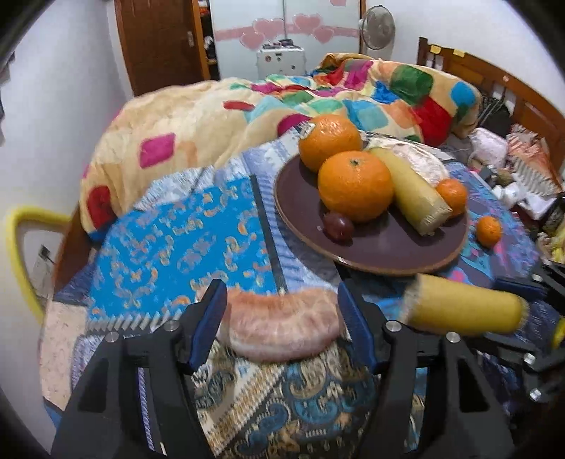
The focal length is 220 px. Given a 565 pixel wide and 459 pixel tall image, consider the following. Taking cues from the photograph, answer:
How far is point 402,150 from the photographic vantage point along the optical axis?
211 mm

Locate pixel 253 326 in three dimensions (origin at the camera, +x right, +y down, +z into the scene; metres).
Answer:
(-0.017, 0.056, 0.114)

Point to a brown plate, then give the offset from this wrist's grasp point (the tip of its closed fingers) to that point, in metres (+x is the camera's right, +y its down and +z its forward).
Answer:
[388,247], offset (0.084, -0.019, 0.026)

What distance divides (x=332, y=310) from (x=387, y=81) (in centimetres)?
77.8

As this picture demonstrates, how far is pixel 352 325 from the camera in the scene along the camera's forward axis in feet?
0.293

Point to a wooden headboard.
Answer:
(494, 85)

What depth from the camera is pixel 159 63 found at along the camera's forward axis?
60.92 inches

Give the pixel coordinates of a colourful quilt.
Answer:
(247, 117)

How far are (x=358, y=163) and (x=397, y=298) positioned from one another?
0.105m

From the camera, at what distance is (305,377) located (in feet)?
0.352

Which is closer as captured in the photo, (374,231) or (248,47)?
(374,231)

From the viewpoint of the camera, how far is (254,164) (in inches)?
14.13

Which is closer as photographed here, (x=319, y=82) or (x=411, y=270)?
(x=411, y=270)

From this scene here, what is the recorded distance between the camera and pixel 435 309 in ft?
0.315

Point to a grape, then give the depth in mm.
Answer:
(338, 226), 155 mm

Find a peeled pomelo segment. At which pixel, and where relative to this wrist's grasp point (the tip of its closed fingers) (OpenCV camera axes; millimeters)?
[283,330], offset (0, 22, -20)

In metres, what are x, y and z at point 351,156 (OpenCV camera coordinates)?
(0.055, -0.057, 0.162)

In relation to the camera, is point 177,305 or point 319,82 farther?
point 319,82

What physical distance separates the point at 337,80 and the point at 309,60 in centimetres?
112.2

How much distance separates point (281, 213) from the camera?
0.562ft

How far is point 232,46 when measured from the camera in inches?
51.68

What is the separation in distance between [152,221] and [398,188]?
0.247 metres
